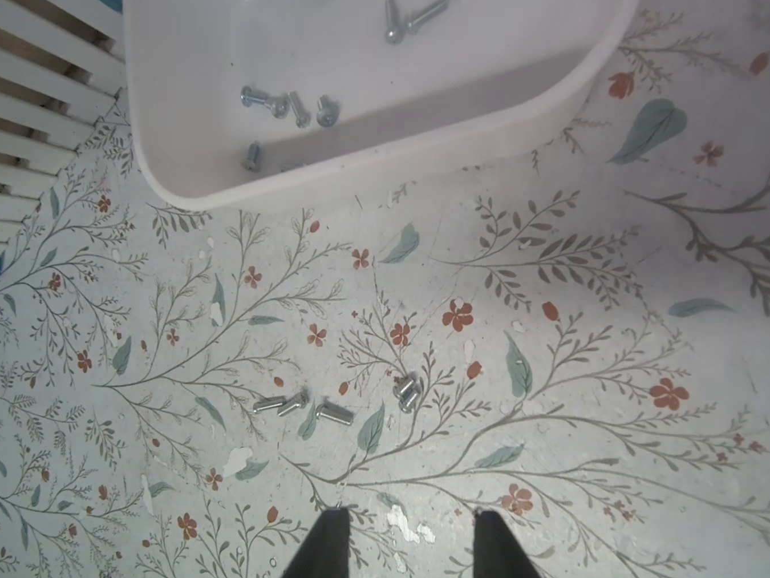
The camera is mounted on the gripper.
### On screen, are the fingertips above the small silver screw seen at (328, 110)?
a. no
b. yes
a.

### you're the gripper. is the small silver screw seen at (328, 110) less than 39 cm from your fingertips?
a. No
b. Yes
b.

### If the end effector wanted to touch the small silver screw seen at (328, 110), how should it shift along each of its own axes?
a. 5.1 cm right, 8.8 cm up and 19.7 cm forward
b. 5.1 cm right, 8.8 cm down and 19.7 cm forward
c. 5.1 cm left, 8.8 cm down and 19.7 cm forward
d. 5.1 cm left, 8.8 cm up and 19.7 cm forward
d.

